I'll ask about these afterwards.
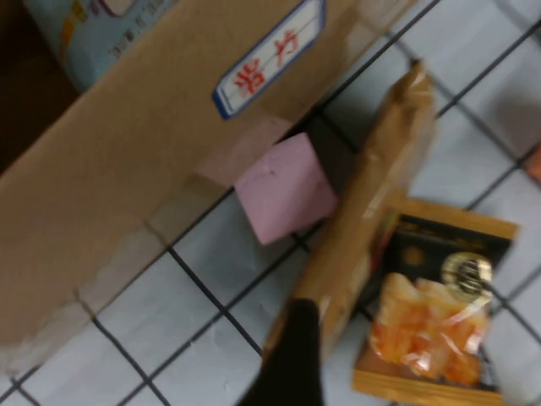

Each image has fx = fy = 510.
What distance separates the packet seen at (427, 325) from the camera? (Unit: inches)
8.2
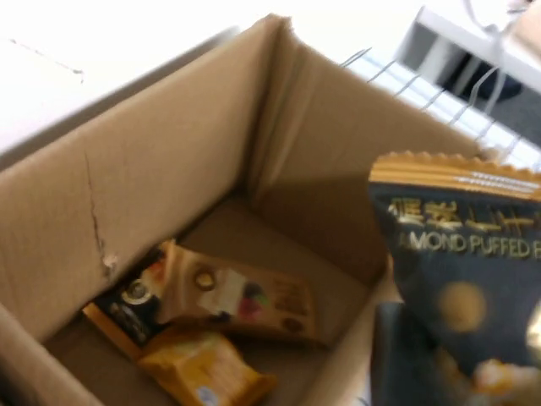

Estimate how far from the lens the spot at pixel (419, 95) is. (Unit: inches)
28.0
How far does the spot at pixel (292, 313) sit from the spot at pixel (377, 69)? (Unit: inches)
17.0
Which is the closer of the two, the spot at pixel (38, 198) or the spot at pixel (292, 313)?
spot at pixel (38, 198)
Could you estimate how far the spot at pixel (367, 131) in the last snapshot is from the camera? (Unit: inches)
15.6
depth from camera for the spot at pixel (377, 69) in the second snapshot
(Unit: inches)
28.5
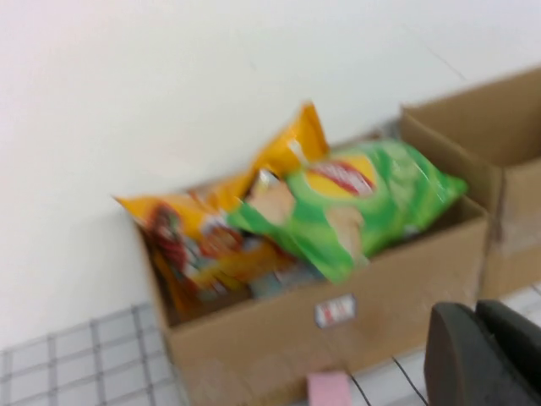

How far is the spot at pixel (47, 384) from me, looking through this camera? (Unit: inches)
21.6
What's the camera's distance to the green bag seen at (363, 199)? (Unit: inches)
17.3
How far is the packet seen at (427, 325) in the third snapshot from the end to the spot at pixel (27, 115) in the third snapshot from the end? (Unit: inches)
8.1
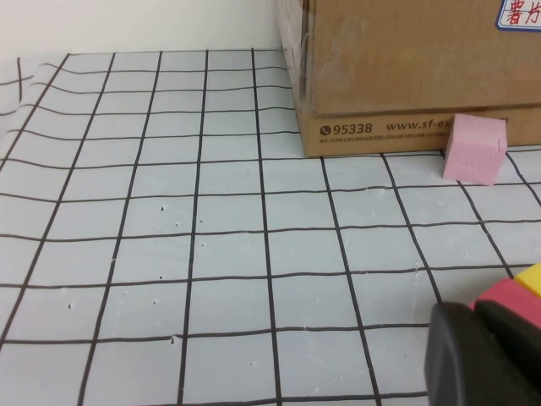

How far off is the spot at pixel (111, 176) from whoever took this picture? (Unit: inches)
15.4
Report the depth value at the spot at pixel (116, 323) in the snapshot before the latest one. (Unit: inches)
24.0
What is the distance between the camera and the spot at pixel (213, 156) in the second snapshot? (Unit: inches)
16.8
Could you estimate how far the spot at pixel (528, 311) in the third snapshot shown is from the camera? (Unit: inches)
21.9
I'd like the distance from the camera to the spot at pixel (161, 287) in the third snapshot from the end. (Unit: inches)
16.1
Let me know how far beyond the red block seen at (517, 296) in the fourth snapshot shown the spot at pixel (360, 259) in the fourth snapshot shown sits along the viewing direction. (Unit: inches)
2.6
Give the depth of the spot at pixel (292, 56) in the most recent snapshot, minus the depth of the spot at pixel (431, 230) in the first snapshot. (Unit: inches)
7.4
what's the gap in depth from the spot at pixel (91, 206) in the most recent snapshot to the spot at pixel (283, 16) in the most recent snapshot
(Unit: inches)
4.1
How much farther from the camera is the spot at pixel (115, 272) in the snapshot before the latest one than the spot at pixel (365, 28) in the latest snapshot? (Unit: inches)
11.0
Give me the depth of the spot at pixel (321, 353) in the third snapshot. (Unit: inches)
18.5
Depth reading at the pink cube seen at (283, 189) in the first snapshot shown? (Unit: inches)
8.1
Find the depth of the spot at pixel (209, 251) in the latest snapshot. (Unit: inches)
12.8
